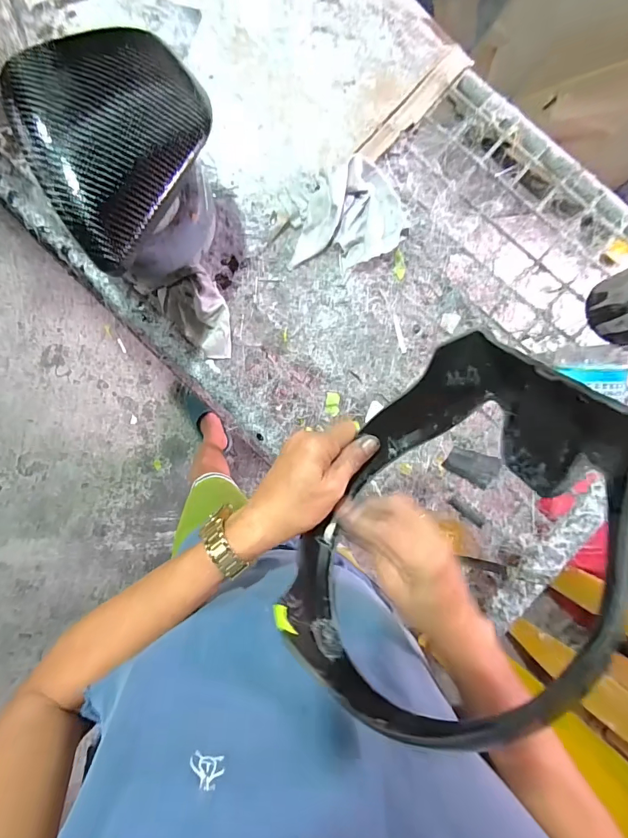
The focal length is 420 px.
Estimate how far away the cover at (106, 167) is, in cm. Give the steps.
Endpoints: (4, 63), (133, 258)
Physical size ≈ 21.3 cm
Apparent size = √((133 − 4)² + (258 − 63)²) = 234 px
Distance from the camera = focal length × physical size / apparent size = 420 × 21.3 / 234 = 38.2 cm
